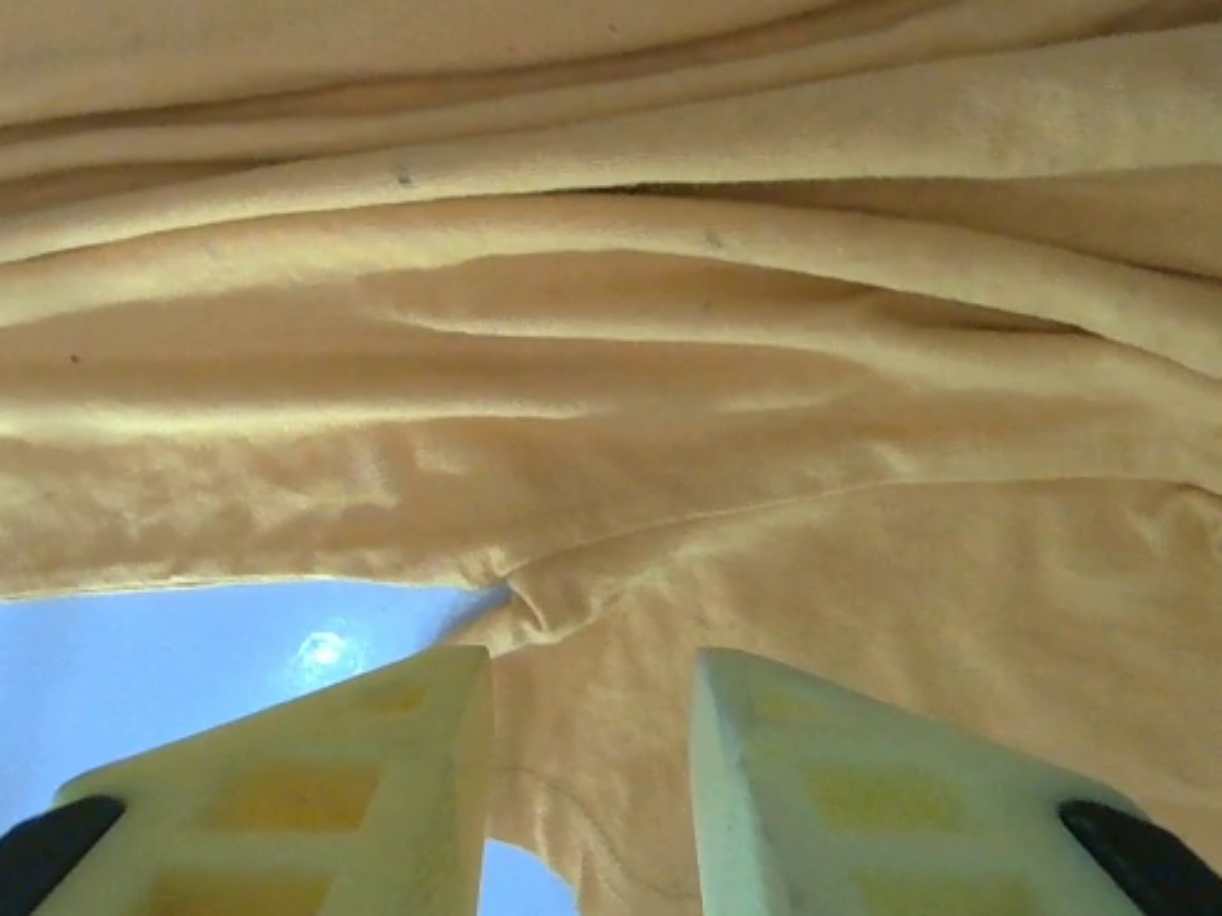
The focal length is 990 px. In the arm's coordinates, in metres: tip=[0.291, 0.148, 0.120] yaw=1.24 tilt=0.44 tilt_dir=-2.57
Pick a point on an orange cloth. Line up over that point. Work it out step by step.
Orange cloth: at (774, 197)
Spot straight below the gripper: (776, 415)
Gap right in the image ≈ -0.003 m
Gap up in the image ≈ 0.042 m
Image right, in the arm's axes = (cos(yaw), sin(yaw)) = (cos(1.24), sin(1.24)) = (0.325, 0.946)
Image up, in the arm's axes = (-sin(yaw), cos(yaw)) = (-0.946, 0.325)
Move = gap right × image right + gap up × image up = -0.003 × (0.325, 0.946) + 0.042 × (-0.946, 0.325) = (-0.041, 0.011) m
Target = tip + move = (0.291, 0.148) + (-0.041, 0.011) = (0.250, 0.159) m
Length of the move = √((-0.041)² + 0.011²) = 0.042 m
Lined up already (within 0.02 m)? 0.042 ≥ 0.02, so no
